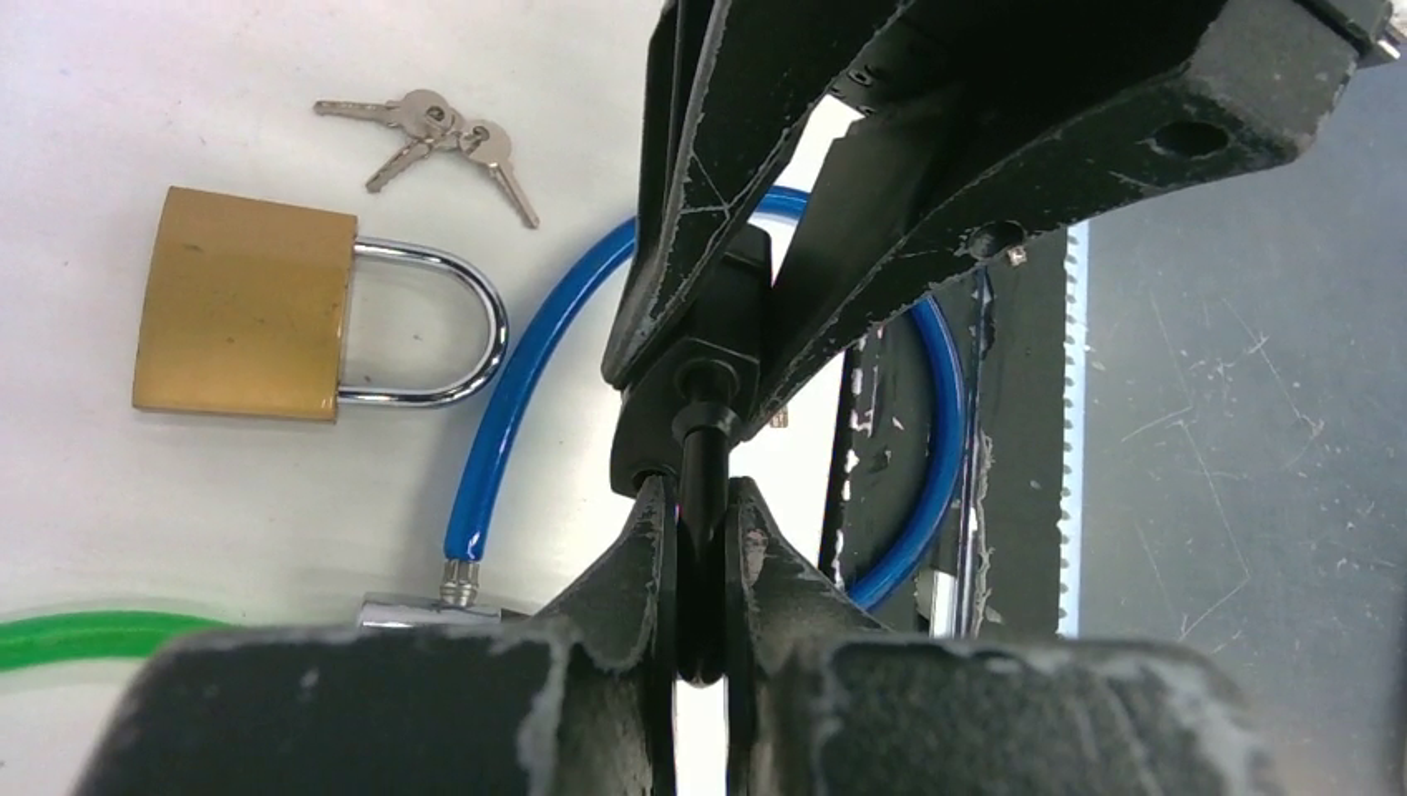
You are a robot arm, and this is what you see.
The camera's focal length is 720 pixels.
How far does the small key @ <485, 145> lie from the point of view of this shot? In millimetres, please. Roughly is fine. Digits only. 259
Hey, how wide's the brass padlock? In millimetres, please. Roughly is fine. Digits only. 65
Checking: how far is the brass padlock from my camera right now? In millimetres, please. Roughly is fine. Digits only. 211
